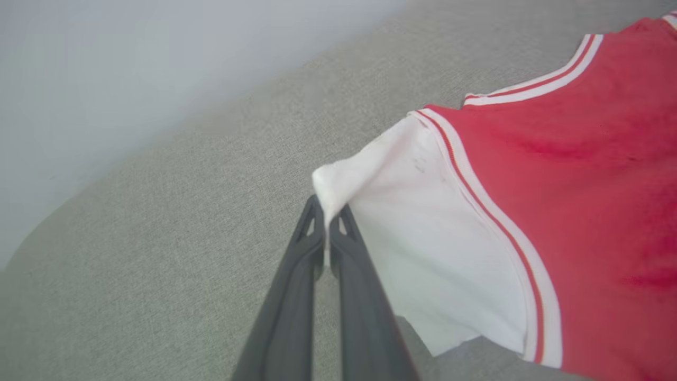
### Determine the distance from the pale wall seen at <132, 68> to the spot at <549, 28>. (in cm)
Close to 50.2 centimeters.

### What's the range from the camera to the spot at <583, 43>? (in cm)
It's about 22.9 centimeters away.

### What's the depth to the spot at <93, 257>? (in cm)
The spot at <93, 257> sits about 23.7 centimeters away.

